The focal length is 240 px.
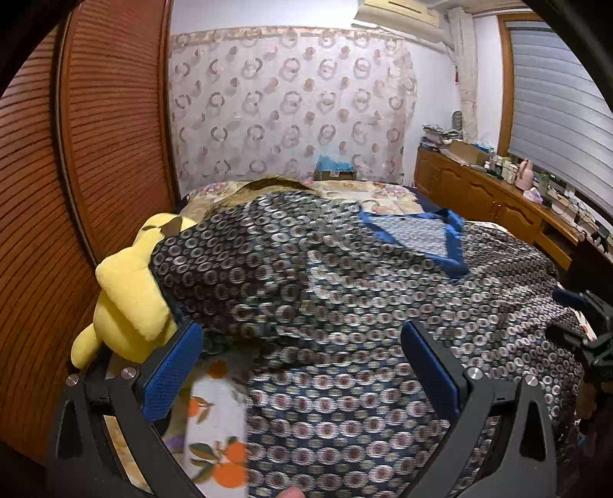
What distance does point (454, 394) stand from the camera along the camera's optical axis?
0.187ft

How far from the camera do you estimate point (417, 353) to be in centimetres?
8.9

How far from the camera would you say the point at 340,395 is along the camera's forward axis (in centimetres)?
17.9

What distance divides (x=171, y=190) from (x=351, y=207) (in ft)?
3.501

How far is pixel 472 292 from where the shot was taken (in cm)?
27.0

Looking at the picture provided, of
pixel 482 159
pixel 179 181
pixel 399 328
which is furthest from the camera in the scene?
pixel 179 181

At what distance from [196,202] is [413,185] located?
6.795 feet

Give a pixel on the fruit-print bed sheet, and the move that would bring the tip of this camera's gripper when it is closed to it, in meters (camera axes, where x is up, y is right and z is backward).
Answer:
(218, 429), offset (-0.105, -0.067, -0.019)

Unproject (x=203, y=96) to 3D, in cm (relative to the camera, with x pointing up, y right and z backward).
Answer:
(136.3, -81.7, -152.8)

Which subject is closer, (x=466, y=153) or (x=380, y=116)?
(x=466, y=153)

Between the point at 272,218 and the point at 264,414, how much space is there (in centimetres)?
22.1

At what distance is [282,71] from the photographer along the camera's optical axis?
4.933 feet

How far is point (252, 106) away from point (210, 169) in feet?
2.175

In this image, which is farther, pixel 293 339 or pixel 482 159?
pixel 482 159

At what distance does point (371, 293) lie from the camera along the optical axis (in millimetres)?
276

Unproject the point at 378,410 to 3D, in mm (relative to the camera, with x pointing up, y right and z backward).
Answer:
(-130, 66, -165)

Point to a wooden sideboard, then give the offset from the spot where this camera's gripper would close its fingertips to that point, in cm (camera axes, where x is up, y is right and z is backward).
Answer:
(490,192), offset (49.0, 129.7, -105.8)

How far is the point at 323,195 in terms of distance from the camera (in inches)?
49.19

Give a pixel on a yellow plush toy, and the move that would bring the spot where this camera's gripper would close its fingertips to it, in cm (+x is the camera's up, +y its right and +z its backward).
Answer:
[130,299], offset (-3.6, -29.5, -20.1)

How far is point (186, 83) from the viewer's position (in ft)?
4.681
